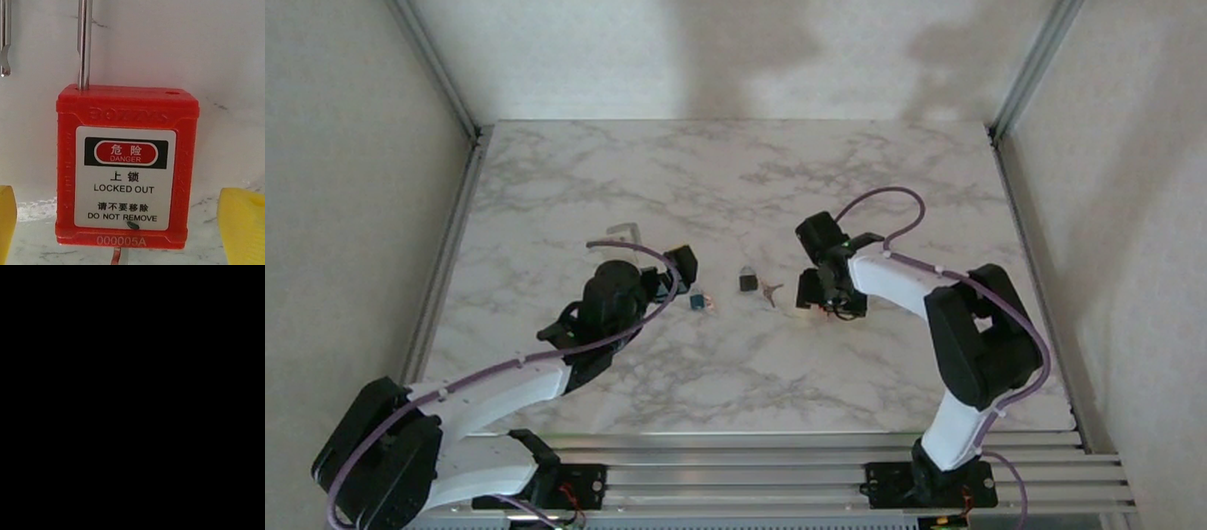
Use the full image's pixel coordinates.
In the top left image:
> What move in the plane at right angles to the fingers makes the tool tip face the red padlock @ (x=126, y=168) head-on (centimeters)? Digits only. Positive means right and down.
[+0.3, -1.8]
